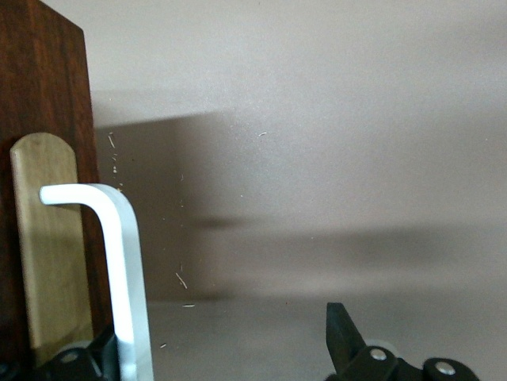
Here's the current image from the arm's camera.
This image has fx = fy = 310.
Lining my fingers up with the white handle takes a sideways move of forty-two millimetres to the left.
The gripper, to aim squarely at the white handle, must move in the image up.
